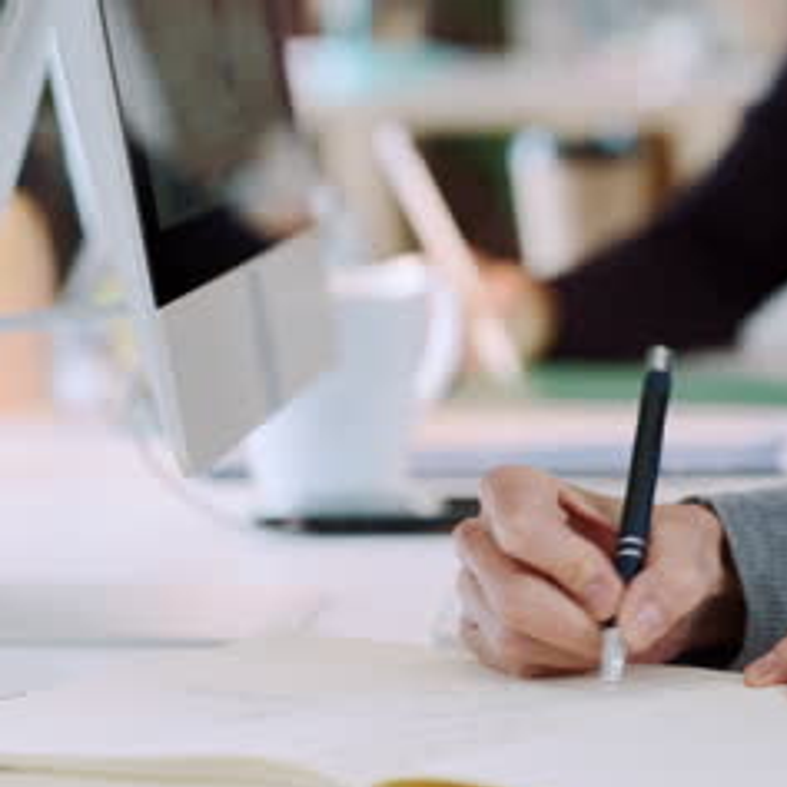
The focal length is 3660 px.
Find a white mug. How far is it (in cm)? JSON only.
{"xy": [363, 400], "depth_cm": 168.0}
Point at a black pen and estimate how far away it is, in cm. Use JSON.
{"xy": [639, 496], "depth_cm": 129.8}
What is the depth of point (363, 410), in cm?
167.9
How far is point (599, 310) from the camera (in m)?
2.358
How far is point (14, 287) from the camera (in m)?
2.090
